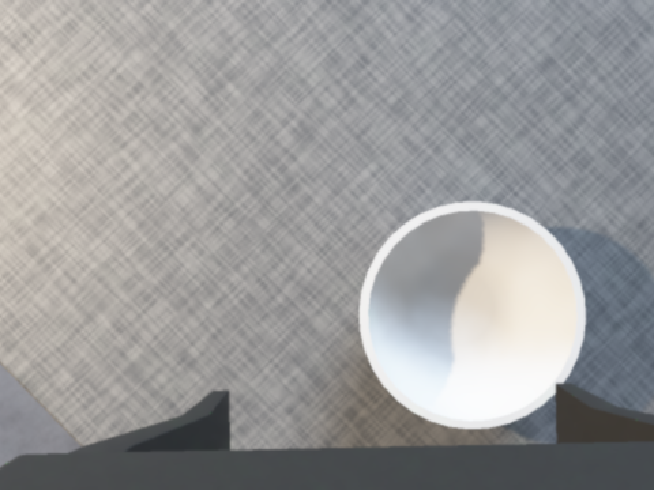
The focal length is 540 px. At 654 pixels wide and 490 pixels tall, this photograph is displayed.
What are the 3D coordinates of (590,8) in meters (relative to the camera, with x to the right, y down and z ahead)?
(0.108, -0.097, 0.217)

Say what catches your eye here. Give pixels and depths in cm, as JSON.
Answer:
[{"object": "bowl", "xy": [472, 315], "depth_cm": 21.2}]

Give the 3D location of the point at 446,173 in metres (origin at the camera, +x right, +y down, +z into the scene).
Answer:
(0.048, -0.029, 0.217)

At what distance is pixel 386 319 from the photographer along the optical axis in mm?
205

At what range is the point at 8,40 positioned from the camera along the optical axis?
22.2cm

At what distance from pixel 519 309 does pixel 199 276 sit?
0.13m

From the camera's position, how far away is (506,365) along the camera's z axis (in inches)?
8.08

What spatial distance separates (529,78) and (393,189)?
72 millimetres

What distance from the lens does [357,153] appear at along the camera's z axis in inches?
8.58

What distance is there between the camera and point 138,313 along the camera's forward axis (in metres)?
0.22

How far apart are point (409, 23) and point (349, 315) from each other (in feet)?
0.40

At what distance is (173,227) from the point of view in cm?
21.9

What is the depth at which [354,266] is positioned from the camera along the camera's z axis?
0.712ft

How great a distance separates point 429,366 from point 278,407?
0.06 metres

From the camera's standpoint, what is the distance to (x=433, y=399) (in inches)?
7.71
